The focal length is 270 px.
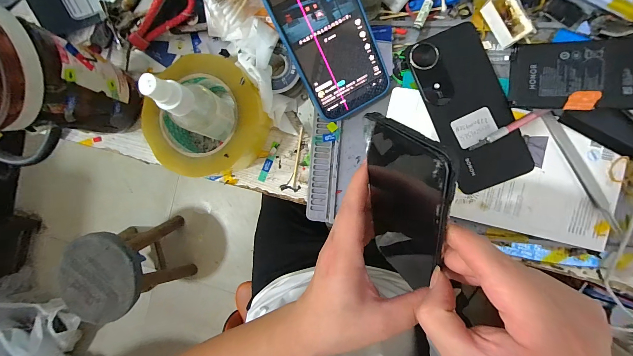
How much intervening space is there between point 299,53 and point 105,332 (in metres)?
1.403

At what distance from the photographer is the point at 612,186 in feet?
0.868

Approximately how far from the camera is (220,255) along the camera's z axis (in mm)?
1090

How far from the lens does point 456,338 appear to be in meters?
0.164

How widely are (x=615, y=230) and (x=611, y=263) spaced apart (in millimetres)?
35

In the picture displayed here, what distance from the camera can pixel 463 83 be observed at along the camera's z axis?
281mm

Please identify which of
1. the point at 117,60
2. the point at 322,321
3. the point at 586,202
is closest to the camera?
the point at 322,321

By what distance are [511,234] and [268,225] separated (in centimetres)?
49.8

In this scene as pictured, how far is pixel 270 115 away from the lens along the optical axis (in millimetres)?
291

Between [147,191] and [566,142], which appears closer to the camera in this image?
[566,142]

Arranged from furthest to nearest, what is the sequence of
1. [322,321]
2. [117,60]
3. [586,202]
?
[117,60]
[586,202]
[322,321]

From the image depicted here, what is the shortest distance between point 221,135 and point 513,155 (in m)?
0.294

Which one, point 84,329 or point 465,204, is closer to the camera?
point 465,204

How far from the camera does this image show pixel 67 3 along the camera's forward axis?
320mm

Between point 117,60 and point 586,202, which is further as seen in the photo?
point 117,60

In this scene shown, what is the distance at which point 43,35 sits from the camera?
22.6 cm

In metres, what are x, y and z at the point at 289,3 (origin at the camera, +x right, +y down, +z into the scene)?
(-0.024, -0.157, 0.245)

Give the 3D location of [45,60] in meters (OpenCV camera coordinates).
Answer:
(-0.215, -0.093, 0.217)

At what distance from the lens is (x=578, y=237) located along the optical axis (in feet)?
0.877

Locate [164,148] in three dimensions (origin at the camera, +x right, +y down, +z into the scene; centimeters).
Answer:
(-15.2, -2.9, 27.3)

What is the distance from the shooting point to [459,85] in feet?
0.922

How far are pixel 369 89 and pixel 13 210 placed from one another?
4.629 ft

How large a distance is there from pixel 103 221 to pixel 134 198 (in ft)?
0.441
